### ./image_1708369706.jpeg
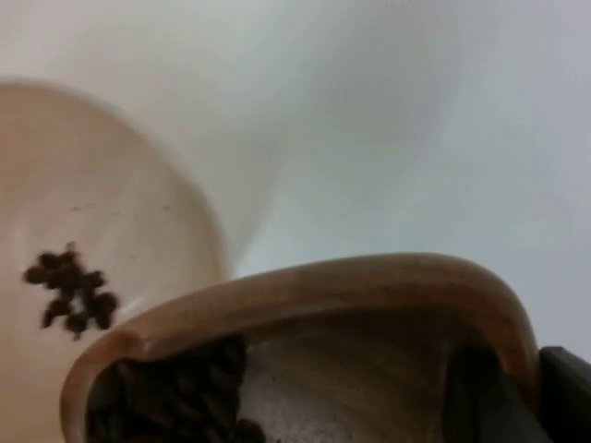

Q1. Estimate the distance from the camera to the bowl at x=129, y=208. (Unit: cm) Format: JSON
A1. {"answer_cm": 28.6}

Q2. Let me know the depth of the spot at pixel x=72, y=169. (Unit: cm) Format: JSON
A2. {"answer_cm": 28.8}

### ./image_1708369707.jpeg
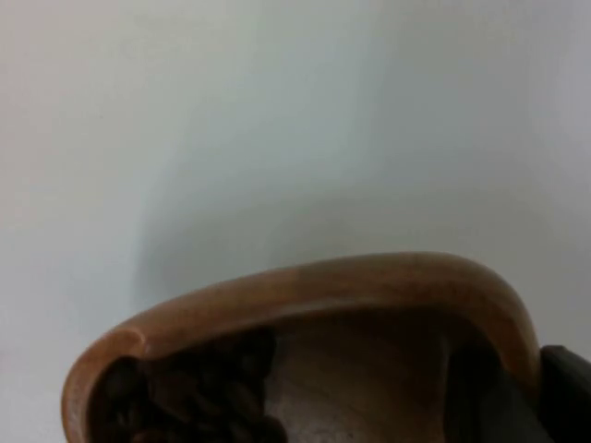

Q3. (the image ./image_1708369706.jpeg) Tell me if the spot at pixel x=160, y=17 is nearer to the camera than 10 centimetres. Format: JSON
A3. {"answer": false}

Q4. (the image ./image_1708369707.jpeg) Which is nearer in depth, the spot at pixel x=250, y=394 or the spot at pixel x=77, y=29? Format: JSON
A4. {"answer": "spot at pixel x=250, y=394"}

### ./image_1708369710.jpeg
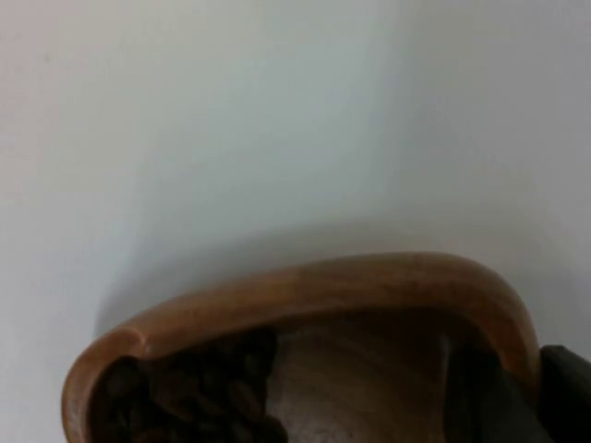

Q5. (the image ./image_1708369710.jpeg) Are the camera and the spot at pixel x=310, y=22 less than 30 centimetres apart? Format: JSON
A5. {"answer": true}

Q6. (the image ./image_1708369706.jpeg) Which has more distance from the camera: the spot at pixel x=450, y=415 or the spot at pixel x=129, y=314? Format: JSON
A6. {"answer": "spot at pixel x=129, y=314"}

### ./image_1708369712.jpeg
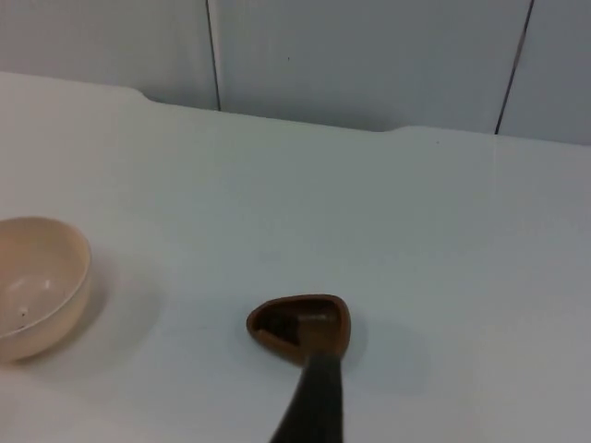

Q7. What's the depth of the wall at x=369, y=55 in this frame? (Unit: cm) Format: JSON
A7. {"answer_cm": 73.3}

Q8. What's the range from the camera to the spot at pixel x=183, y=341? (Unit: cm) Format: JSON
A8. {"answer_cm": 51.9}

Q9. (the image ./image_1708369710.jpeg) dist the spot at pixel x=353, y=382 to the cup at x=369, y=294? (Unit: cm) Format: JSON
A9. {"answer_cm": 2.7}

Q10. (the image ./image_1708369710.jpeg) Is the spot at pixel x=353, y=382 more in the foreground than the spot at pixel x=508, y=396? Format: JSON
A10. {"answer": false}

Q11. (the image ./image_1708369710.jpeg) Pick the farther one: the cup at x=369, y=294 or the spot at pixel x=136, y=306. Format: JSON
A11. {"answer": "spot at pixel x=136, y=306"}

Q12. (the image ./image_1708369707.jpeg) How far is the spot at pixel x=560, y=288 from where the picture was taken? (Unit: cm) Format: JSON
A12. {"answer_cm": 16.5}

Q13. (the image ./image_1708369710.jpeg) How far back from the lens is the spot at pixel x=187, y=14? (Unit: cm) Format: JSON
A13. {"answer_cm": 12.9}

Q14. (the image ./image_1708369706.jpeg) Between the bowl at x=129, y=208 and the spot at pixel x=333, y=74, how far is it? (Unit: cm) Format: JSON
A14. {"answer_cm": 12.4}

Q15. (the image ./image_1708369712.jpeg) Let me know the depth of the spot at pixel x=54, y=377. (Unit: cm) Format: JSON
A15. {"answer_cm": 49.3}

